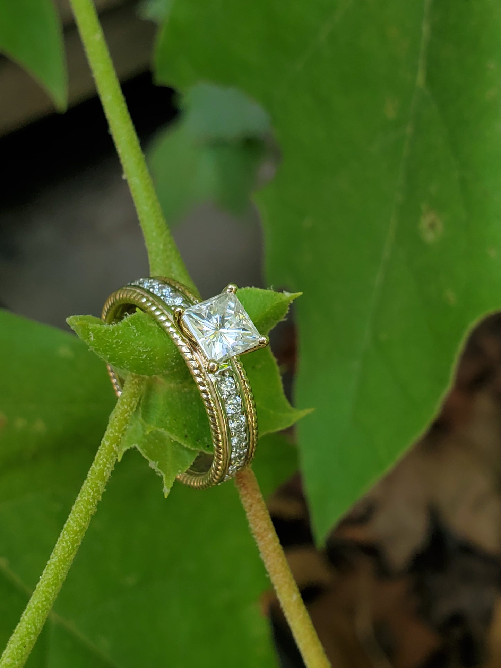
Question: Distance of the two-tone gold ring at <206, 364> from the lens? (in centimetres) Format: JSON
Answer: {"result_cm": 8.8}

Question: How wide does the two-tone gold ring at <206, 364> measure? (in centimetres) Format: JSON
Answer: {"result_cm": 2.0}

